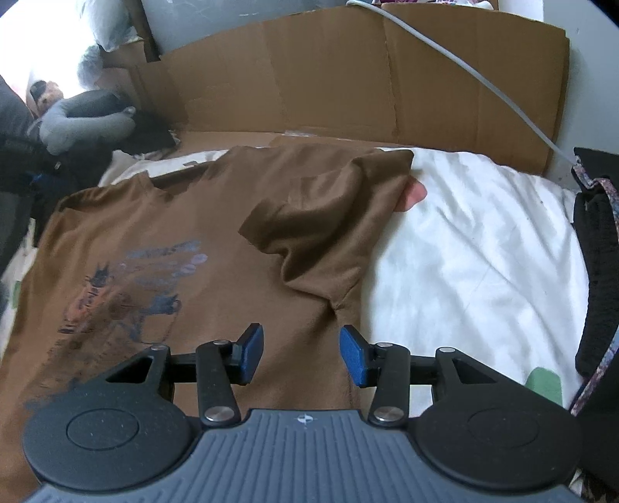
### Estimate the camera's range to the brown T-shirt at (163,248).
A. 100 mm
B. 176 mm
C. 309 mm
C. 309 mm

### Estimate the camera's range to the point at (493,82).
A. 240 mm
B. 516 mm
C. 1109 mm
A. 240 mm

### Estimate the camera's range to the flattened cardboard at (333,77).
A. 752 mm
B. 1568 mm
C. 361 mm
C. 361 mm

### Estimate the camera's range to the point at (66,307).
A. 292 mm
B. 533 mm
A. 292 mm

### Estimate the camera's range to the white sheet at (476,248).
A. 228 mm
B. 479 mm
A. 228 mm

